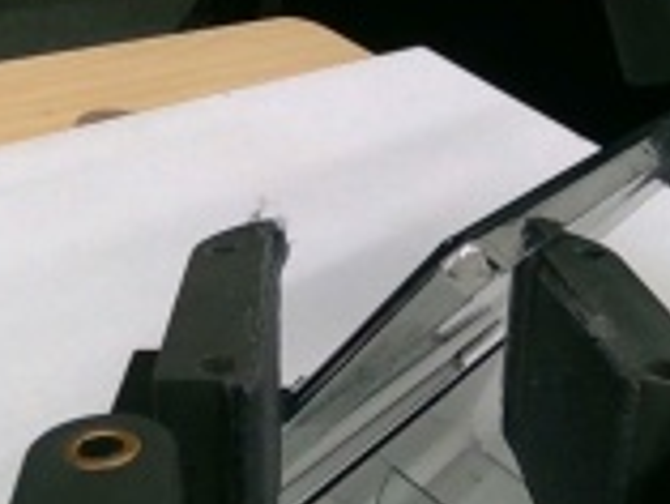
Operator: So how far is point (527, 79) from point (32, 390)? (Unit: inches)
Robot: It comes to 38.9 inches.
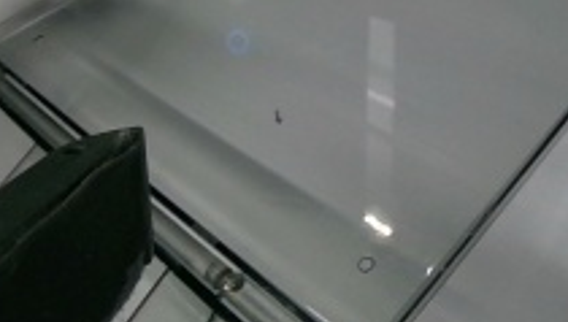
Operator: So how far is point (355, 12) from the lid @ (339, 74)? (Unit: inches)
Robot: It comes to 1.0 inches.
